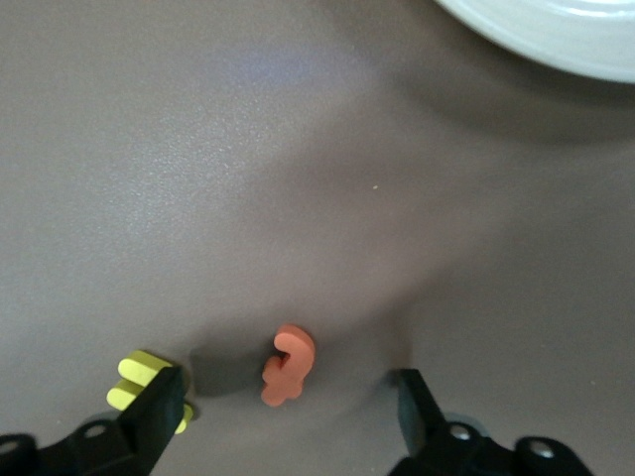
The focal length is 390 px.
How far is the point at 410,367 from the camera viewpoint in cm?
15.0

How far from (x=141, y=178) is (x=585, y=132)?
0.512 feet

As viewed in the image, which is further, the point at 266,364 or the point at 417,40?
the point at 266,364

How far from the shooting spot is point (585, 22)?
116 millimetres

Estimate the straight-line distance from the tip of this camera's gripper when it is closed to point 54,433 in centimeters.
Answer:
10.8

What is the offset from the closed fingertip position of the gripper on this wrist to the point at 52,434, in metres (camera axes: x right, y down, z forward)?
(-0.106, 0.026, 0.002)

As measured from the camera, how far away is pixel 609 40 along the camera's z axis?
0.374 feet

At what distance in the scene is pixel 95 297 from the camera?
15.2 centimetres

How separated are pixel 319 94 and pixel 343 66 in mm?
12

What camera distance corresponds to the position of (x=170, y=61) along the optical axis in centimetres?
13.2

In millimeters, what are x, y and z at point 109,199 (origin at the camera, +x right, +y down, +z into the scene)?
(-79, -15, 143)

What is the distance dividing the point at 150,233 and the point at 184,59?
2.51 inches

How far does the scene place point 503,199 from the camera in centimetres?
13.4

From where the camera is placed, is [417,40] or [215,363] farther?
[215,363]

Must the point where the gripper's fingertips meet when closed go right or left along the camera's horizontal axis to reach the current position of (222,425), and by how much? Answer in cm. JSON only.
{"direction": "left", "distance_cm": 3.0}

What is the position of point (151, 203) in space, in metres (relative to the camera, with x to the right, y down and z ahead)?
(-0.063, -0.013, 0.143)

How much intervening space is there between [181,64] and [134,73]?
0.017m

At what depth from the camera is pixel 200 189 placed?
14.1 centimetres

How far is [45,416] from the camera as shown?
0.164 meters

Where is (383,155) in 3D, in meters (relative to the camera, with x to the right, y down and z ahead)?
(0.022, -0.029, 0.134)

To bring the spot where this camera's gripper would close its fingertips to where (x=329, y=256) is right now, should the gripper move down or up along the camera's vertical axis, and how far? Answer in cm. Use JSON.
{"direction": "up", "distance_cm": 5.4}

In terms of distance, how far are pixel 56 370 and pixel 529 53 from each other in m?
0.205

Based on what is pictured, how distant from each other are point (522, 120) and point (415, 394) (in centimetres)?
9.9

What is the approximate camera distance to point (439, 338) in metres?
0.147
